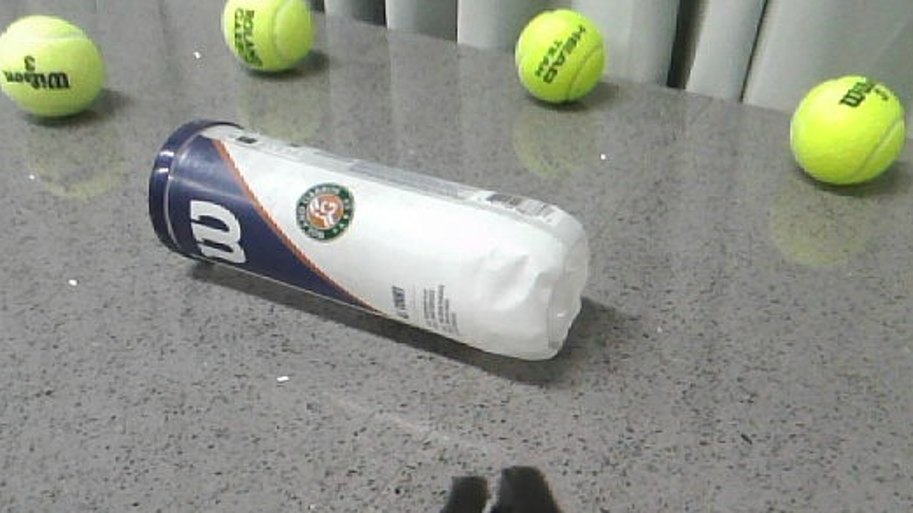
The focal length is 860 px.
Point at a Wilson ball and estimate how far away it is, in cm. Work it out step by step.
Position in the image: (561, 55)
Endpoints: (559, 9), (559, 102)
Apparent size = 102 - 9 = 93 px
True size ≈ 6.6 cm
Depth = focal length × true size / apparent size = 860 × 6.6 / 93 = 61.0 cm
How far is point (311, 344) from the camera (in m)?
0.426
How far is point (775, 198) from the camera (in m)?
0.553
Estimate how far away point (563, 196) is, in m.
0.551
